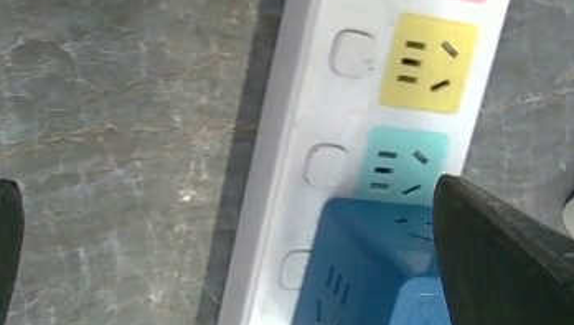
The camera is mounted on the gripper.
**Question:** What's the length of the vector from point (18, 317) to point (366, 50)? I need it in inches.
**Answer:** 7 in.

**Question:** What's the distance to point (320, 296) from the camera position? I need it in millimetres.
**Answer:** 260 mm.

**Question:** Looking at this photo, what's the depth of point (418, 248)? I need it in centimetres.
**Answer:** 24 cm.

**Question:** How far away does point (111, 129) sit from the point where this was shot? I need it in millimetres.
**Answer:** 260 mm.

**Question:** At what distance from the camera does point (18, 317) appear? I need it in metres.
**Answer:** 0.27 m.

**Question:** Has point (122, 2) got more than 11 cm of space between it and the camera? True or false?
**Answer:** True.

